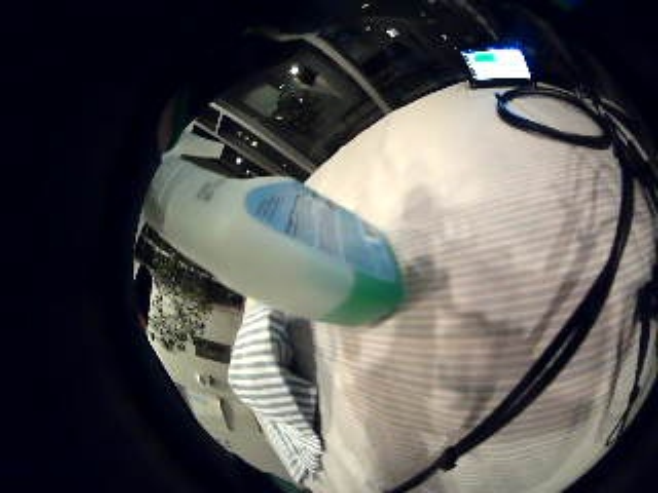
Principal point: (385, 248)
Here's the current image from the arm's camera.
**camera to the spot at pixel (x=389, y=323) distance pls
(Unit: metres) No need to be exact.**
0.13

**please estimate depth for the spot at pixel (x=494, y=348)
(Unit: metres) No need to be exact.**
0.08

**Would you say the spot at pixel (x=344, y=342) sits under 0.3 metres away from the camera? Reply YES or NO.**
YES

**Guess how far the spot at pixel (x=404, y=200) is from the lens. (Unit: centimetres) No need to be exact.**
18

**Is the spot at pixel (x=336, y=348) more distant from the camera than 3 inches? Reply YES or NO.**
YES

